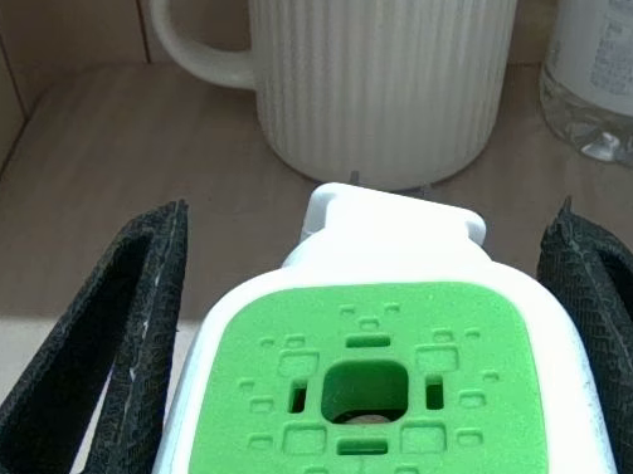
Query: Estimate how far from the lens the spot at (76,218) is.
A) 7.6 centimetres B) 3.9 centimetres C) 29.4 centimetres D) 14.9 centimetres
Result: C
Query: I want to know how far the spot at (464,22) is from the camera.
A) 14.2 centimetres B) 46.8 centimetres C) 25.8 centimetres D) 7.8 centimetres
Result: C
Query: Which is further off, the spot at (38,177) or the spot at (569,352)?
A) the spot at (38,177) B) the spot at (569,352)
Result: A
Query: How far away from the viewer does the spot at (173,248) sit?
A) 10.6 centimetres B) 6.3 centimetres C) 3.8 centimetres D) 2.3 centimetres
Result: A
